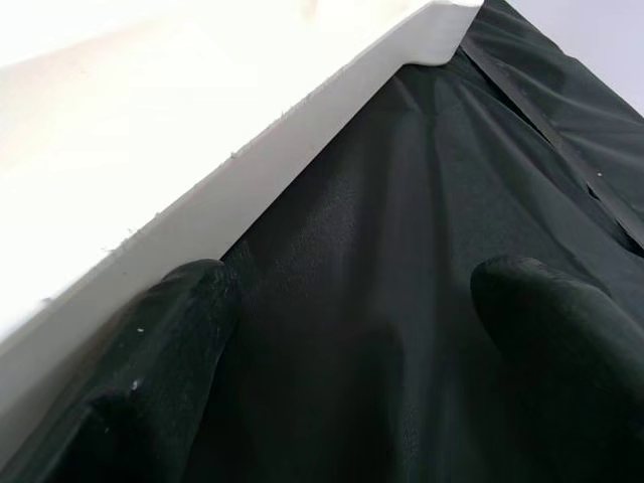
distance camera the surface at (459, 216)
Approximately 14.7 centimetres
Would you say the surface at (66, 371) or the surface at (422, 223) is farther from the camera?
The surface at (422, 223)
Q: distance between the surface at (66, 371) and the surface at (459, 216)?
Approximately 12.5 centimetres
